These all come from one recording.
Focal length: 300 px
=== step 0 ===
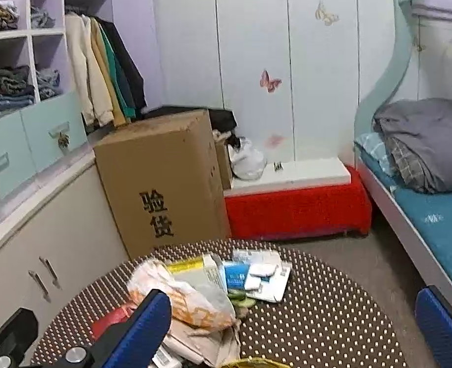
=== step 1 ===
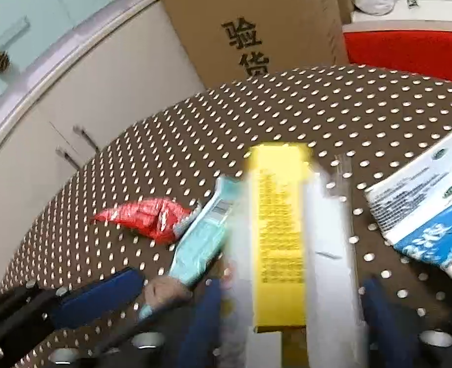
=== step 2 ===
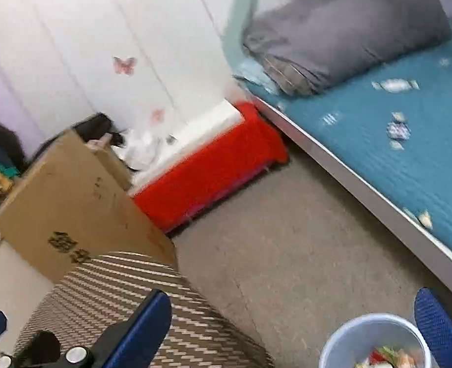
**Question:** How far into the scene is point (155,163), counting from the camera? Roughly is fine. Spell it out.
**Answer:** One hundred fifty-five centimetres.

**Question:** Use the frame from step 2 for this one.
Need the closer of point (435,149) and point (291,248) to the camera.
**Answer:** Point (435,149).

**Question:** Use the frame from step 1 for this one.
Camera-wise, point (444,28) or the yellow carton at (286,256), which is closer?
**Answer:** The yellow carton at (286,256).

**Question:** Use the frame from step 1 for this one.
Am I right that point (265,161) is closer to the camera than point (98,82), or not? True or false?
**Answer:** True.

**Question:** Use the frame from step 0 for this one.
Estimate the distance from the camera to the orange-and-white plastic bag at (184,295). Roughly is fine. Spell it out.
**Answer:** Thirty-four centimetres.

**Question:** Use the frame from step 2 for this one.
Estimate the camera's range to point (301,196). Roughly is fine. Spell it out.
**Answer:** One hundred forty centimetres.

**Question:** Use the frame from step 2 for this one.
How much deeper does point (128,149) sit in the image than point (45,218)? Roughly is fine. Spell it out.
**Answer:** Forty-eight centimetres.

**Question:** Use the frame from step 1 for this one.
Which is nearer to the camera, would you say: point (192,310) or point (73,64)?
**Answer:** Point (192,310).

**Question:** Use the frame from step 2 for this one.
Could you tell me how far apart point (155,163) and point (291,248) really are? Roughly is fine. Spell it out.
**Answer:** Eighty-one centimetres.

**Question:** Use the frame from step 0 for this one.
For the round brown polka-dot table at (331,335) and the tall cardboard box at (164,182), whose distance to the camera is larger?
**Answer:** The tall cardboard box.

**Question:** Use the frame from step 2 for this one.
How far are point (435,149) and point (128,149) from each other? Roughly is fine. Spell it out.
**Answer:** One hundred thirty-six centimetres.

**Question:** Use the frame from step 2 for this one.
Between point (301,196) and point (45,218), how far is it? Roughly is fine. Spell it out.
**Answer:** One hundred fourteen centimetres.

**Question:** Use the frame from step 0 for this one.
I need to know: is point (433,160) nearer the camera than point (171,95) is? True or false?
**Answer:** True.

